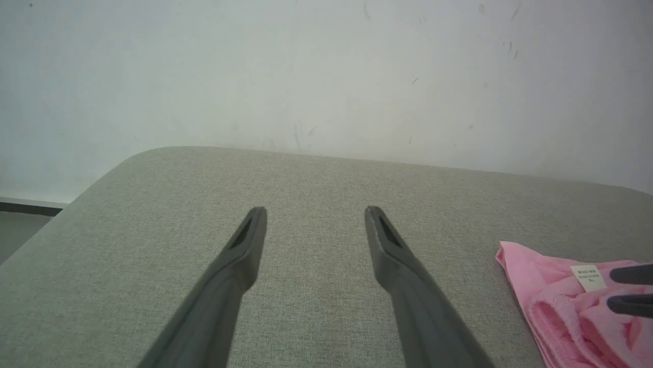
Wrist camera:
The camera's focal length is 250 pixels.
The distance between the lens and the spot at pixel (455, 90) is 51.4 centimeters.
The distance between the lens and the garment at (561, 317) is 19.0 centimeters.
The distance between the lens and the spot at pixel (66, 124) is 60.8 centimeters.
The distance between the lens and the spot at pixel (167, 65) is 51.4 centimeters.
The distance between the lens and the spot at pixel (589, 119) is 52.9 centimeters.
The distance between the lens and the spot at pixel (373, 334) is 20.2 centimeters.
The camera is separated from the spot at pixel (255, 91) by 53.8 centimeters.
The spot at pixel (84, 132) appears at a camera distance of 62.0 centimeters.
